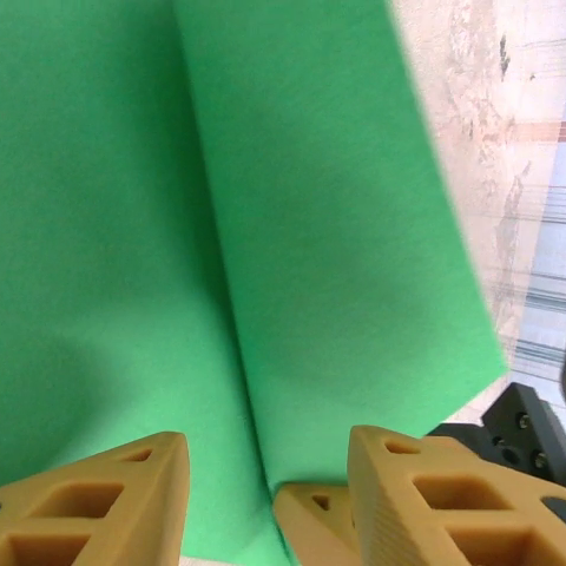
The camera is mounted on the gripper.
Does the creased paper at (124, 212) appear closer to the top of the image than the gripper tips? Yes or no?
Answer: Yes.
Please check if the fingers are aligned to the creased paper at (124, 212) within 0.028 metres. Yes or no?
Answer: No
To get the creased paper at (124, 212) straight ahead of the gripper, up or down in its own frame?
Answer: For pointing at the creased paper at (124, 212), the required vertical shift in gripper coordinates is up.
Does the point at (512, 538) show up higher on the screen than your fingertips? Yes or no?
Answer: No.
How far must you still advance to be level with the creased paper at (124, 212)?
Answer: The forward offset of the creased paper at (124, 212) from the gripper's fingertips along the gripper's pointing direction is 2.4 centimetres.
